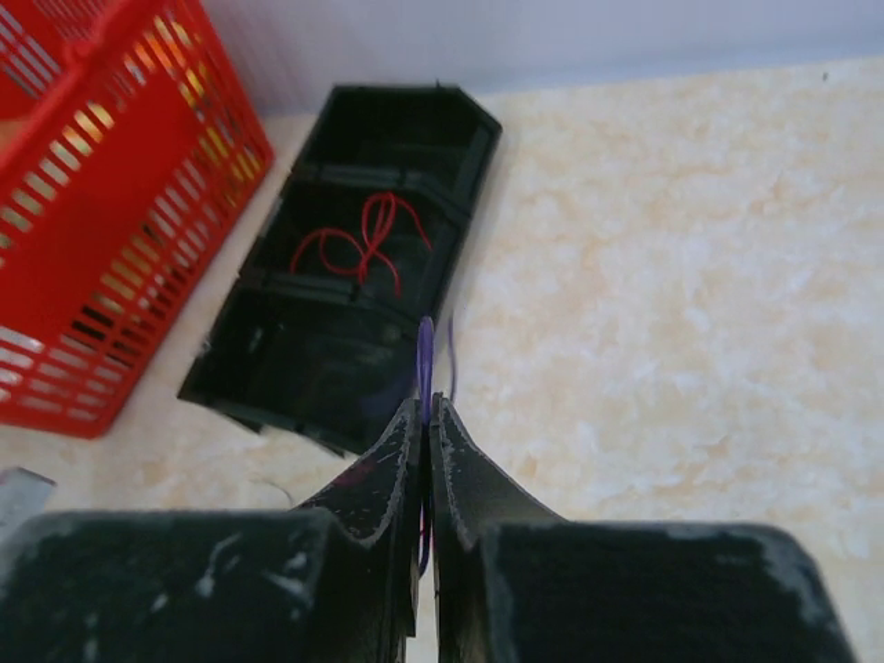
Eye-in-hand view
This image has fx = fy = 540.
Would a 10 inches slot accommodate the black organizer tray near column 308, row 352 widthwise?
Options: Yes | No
Yes
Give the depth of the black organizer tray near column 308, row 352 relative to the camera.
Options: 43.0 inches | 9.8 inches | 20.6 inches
20.6 inches
